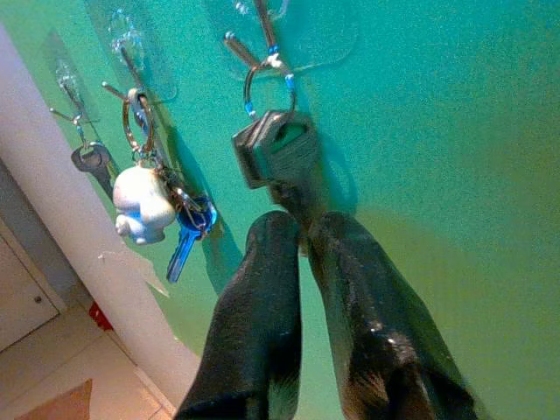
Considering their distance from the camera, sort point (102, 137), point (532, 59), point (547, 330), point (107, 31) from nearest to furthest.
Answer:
point (532, 59) → point (547, 330) → point (107, 31) → point (102, 137)

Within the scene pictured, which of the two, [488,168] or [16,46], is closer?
[488,168]

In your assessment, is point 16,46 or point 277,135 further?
point 16,46

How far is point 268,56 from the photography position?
0.332 feet

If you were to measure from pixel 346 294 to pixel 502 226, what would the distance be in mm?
44

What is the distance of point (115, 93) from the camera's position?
0.507 feet

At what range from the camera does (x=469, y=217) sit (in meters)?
0.09

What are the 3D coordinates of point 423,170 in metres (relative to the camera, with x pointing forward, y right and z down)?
(0.089, 0.036, -0.009)

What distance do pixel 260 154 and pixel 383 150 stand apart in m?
0.03

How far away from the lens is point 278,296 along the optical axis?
6.6 cm

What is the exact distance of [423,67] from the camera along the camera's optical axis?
78mm

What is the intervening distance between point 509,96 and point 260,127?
59 mm

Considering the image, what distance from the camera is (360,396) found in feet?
0.21

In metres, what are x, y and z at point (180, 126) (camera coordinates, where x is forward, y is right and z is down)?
(0.153, -0.043, -0.034)

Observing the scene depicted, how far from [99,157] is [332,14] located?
196 mm

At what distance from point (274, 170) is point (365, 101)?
3.1 centimetres

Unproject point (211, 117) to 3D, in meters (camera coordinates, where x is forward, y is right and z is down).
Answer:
(0.134, -0.026, -0.033)

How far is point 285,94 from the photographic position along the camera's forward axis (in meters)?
0.10

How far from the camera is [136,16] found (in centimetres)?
13.5

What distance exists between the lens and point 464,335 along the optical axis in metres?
0.11

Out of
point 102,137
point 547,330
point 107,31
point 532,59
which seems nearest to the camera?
point 532,59

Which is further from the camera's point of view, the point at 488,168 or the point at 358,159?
the point at 358,159
